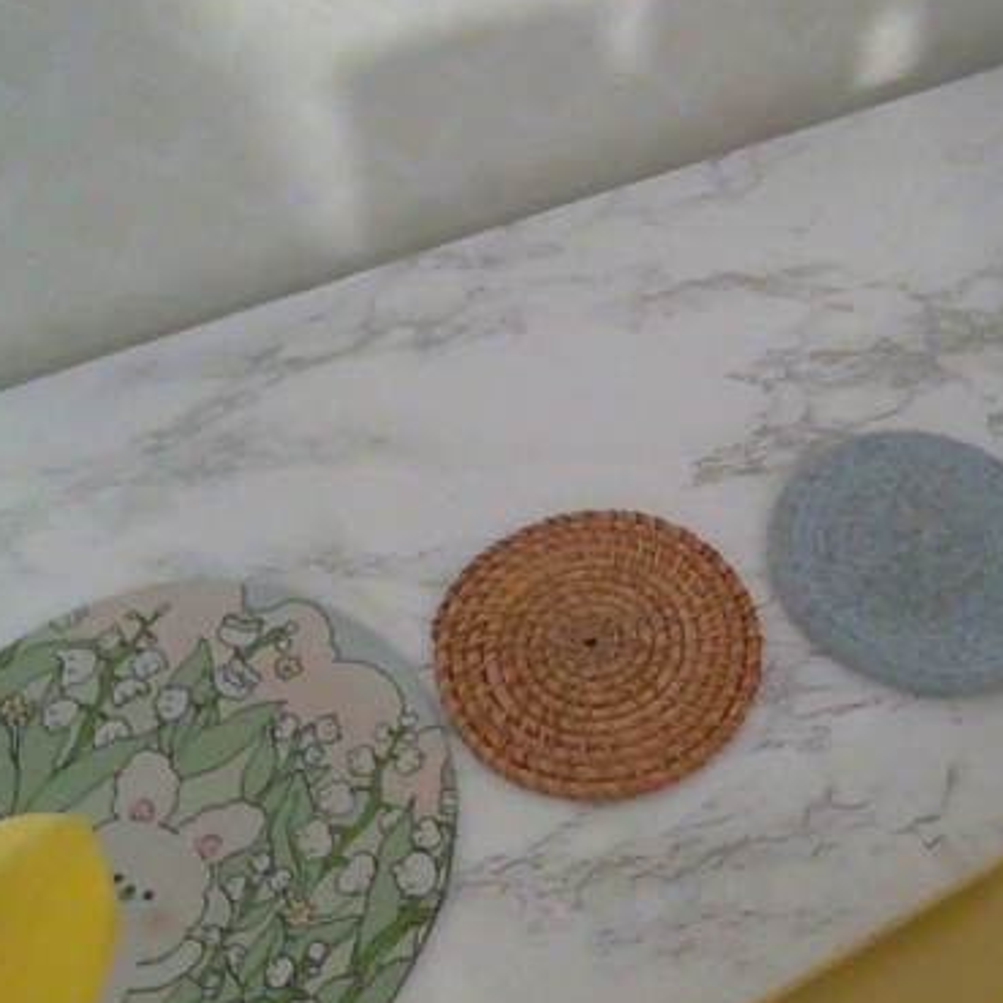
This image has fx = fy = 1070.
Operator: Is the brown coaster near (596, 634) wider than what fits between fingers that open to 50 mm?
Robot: yes
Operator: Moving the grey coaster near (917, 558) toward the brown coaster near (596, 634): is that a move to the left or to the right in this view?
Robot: left
